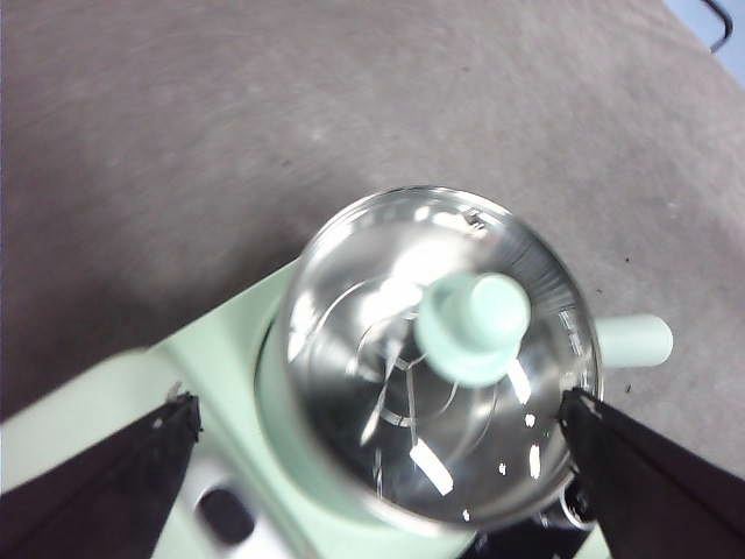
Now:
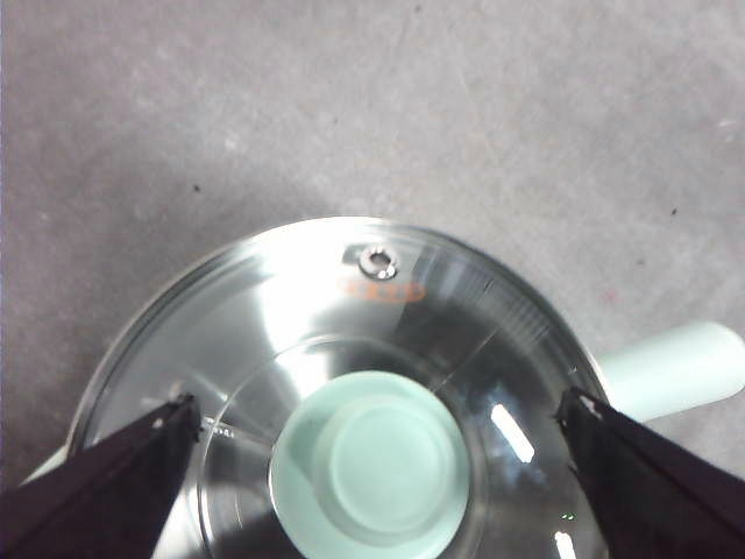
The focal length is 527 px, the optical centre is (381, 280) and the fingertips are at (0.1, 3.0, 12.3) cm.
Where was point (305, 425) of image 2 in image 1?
[438, 294]
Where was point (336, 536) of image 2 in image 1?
[452, 349]
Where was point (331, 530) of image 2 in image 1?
[448, 346]
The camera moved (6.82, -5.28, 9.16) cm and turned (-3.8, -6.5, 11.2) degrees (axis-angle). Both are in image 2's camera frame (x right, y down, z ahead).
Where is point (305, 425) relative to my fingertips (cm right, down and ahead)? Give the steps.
Same point in image 1: (438, 294)
Lens distortion: small
Corrected for the turn = (438, 294) rotated by (3.8, 6.5, -11.2) degrees = (497, 242)
Disparity in x = 497 - 305 = 192 px
Pixels from centre = 497 - 381 = 116 px
Depth = (focal length · move right - pixels from centre · move ahead) / disparity = (527 · 6.82 - 116 · 9.16) / 192 = (3594.14 - 1062.56) / 192 = 2531.58 / 192 = 13.2 cm
Right of the camera = (x - centre x) · depth / focal length = (305 - 381) · 13.2 / 527 = -1.9 cm
Down from the camera = (y - centre y) · depth / focal length = (425 - 280) · 13.2 / 527 = 3.6 cm
From the fingertips = (right, down, depth) - fingertips = (-1.9, 3.6, 13.2) - (0.1, 3.0, 12.3) = (-2.0, 0.6, 0.9) cm
If I closed now, would that point be between the fingertips? maybe
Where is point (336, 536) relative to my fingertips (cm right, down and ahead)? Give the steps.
Same point in image 1: (452, 349)
Lens distortion: small
Corrected for the turn = (452, 349) rotated by (3.8, 6.5, -11.2) degrees = (522, 294)
Disparity in y = 294 - 536 = -242 px
Pixels from centre = 294 - 280 = 14 px
Depth = (focal length · move down - pixels from centre · move ahead) / disparity = (527 · (-5.28) - 14 · 9.16) / (-242) = (-2782.56 - 128.24) / (-242) = -2910.8 / (-242) = 12.0 cm
Right of the camera = (x - centre x) · depth / focal length = (336 - 381) · 12.0 / 527 = -1.0 cm
Down from the camera = (y - centre y) · depth / focal length = (536 - 280) · 12.0 / 527 = 5.8 cm
From the fingertips = (right, down, depth) - fingertips = (-1.0, 5.8, 12.0) - (0.1, 3.0, 12.3) = (-1.1, 2.8, -0.3) cm
If I closed now, would that point be between the fingertips? no
